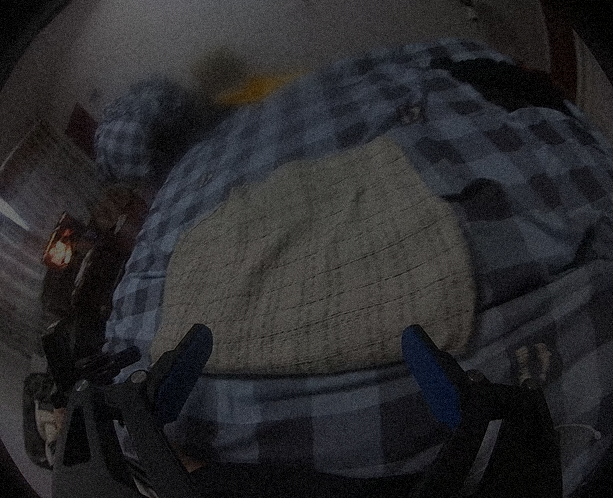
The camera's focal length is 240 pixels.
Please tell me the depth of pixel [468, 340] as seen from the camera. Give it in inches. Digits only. 7.1
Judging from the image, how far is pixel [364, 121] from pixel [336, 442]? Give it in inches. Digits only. 21.7
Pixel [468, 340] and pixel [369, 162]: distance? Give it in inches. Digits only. 11.4
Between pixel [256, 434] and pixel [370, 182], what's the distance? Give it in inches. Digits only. 14.9
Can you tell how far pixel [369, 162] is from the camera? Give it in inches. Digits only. 13.6
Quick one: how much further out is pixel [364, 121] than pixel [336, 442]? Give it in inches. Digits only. 9.0
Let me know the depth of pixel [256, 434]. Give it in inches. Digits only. 9.4
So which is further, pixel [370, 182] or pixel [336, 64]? pixel [336, 64]
